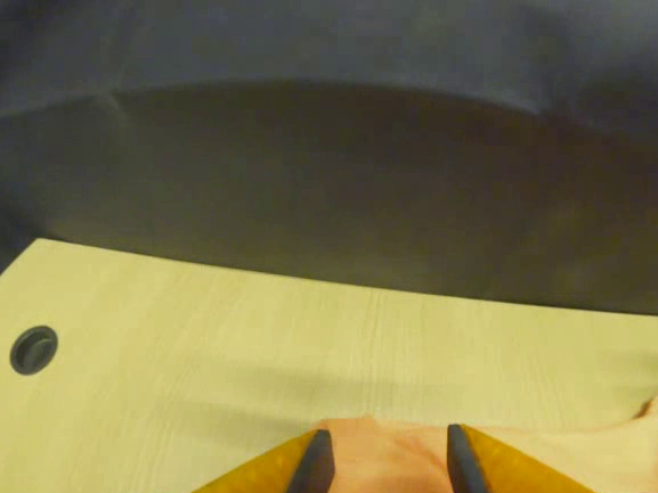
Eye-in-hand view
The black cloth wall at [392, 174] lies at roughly 8.7 inches from the camera.
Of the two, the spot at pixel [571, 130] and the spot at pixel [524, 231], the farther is the spot at pixel [524, 231].
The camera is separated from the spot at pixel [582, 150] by 7.0 inches.
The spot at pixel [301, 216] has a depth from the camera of 10.1 inches.
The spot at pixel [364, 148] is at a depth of 8.4 inches.
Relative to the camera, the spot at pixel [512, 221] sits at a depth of 8.8 inches.
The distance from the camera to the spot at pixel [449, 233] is 9.6 inches.
